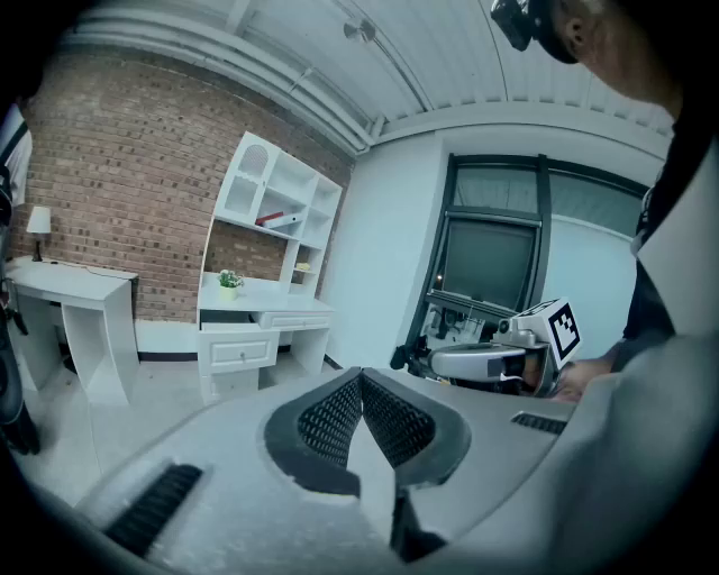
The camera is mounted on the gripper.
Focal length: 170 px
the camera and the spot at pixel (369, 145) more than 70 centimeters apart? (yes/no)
Yes
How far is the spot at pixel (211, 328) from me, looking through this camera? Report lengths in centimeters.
Roughly 78.5 centimeters.
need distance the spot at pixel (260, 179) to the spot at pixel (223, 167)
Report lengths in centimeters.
They're about 44.4 centimeters apart.
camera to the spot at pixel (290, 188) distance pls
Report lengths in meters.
Around 1.432 meters.
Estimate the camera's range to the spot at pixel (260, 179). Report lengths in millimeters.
1028 millimeters, roughly.
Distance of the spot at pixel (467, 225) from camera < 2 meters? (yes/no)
Yes
